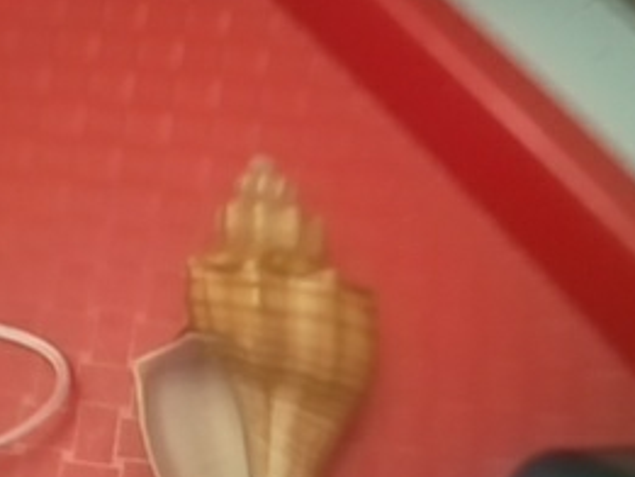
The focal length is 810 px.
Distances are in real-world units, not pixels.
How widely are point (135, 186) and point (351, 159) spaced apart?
0.04 m

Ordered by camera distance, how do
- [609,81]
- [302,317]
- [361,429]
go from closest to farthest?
[302,317] < [361,429] < [609,81]

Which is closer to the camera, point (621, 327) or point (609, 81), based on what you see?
point (621, 327)

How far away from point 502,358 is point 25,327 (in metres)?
0.08

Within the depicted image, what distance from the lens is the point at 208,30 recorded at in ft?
0.52

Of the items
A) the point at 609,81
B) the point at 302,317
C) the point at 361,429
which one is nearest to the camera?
the point at 302,317

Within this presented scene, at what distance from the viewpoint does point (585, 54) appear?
0.17 metres

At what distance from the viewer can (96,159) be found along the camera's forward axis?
5.71 inches

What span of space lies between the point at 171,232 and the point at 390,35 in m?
0.05

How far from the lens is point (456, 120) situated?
142 millimetres

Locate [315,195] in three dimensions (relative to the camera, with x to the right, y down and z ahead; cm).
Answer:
(0.0, -0.8, 14.7)

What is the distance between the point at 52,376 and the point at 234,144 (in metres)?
0.05

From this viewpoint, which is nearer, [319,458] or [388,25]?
[319,458]

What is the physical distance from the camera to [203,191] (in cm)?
14.5

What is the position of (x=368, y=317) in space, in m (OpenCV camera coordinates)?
(0.007, 0.011, 0.113)

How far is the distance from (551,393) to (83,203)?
0.09 meters

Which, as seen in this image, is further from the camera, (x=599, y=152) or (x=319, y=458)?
(x=599, y=152)

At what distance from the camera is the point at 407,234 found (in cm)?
14.6

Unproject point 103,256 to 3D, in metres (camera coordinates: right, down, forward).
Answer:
(-0.037, 0.003, 0.139)

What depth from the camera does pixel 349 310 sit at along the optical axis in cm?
11.0

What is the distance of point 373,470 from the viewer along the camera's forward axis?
0.13 m

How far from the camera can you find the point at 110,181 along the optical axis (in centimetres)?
14.4

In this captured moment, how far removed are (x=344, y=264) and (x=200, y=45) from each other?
52 millimetres
